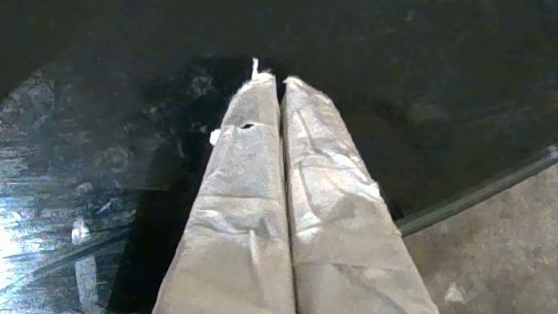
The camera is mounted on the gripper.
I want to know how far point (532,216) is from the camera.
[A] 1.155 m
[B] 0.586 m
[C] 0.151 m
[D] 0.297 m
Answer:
B
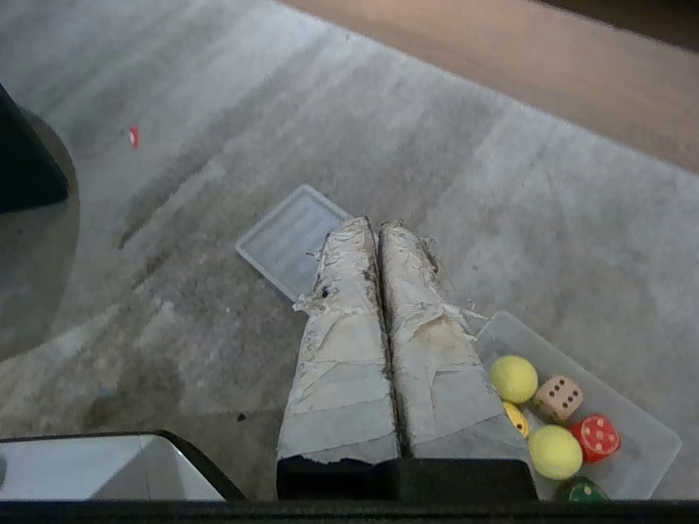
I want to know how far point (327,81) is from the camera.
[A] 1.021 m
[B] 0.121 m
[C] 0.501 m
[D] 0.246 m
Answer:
A
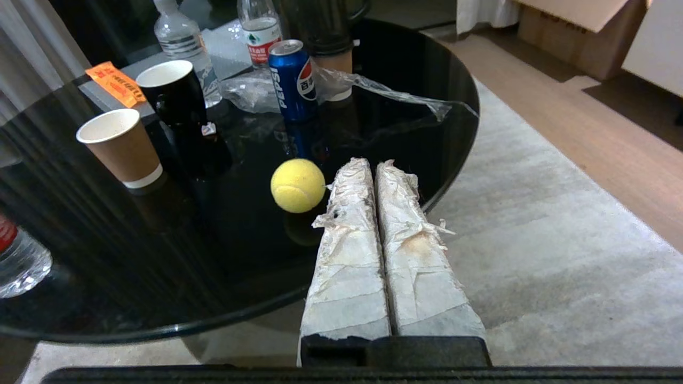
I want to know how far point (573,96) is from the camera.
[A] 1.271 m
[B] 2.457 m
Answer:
A
